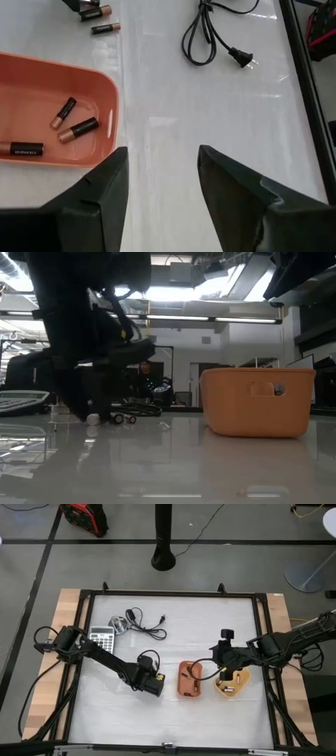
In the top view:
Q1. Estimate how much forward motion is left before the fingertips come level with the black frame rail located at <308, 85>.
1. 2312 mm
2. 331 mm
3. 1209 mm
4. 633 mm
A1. 2. 331 mm

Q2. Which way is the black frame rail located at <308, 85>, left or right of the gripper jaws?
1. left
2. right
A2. 2. right

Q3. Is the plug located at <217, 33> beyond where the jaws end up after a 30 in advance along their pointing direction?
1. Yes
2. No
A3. 2. No

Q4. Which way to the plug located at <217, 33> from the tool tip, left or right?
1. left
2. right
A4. 2. right

